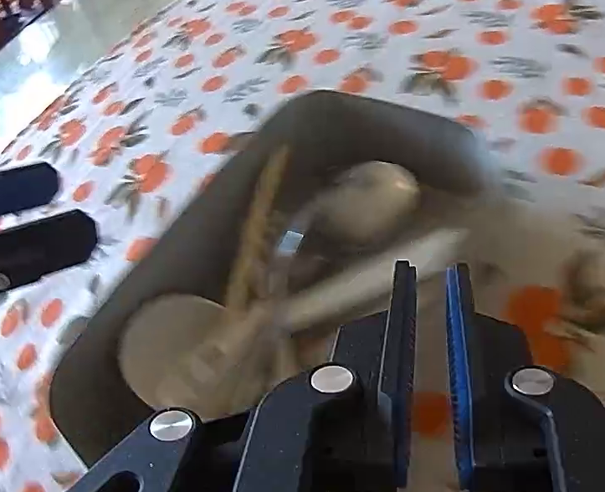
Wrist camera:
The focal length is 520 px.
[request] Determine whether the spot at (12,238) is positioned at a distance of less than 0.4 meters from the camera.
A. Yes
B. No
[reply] A
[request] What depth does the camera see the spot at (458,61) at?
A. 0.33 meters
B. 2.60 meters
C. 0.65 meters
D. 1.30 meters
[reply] A
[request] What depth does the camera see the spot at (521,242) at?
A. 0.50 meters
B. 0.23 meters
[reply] B
